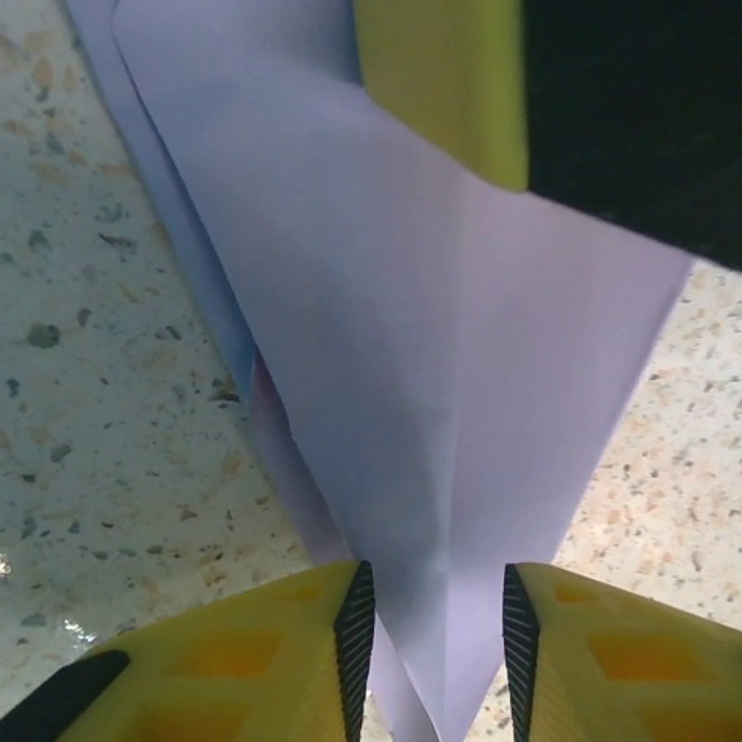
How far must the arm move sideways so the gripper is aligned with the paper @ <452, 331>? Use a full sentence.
To be in line with the paper @ <452, 331>, the fingertips should slide 0.2 centimetres to the right.

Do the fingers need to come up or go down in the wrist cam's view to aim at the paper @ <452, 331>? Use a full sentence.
Judging by the wrist camera, the tool tip reaches alignment with the paper @ <452, 331> by moving up.

